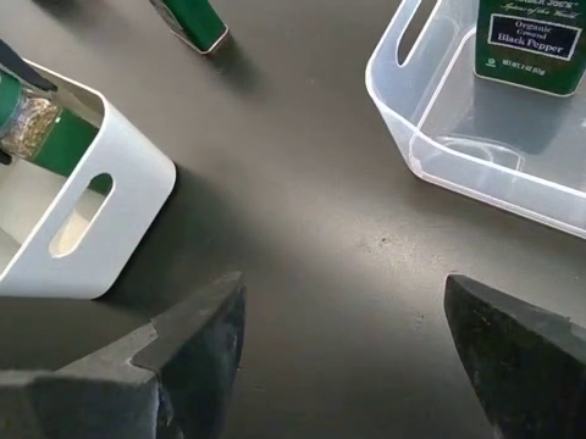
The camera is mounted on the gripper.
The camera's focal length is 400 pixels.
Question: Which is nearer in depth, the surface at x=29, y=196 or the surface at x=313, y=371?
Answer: The surface at x=313, y=371

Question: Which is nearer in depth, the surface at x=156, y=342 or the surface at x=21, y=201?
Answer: The surface at x=156, y=342

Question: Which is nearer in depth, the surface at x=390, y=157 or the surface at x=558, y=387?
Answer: The surface at x=558, y=387

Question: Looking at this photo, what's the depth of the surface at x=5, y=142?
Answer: Roughly 0.247 meters

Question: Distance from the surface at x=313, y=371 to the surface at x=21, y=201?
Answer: Roughly 0.304 meters

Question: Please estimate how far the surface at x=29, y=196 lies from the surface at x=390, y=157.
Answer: Roughly 0.313 meters

